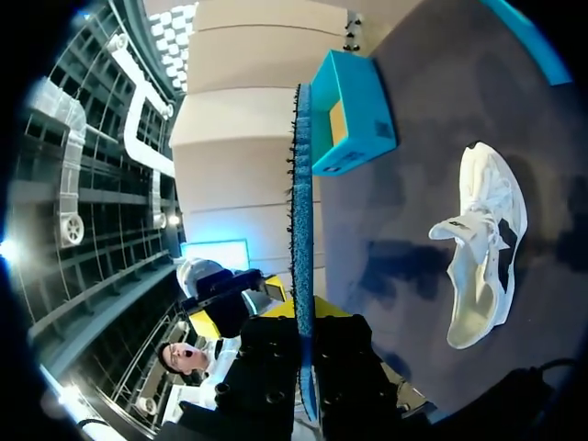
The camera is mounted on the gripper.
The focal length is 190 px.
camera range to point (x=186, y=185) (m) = 1.6
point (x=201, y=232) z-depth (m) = 1.8
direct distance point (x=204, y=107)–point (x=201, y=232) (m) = 1.3
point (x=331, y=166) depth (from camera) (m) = 0.6
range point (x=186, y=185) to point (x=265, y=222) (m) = 0.9
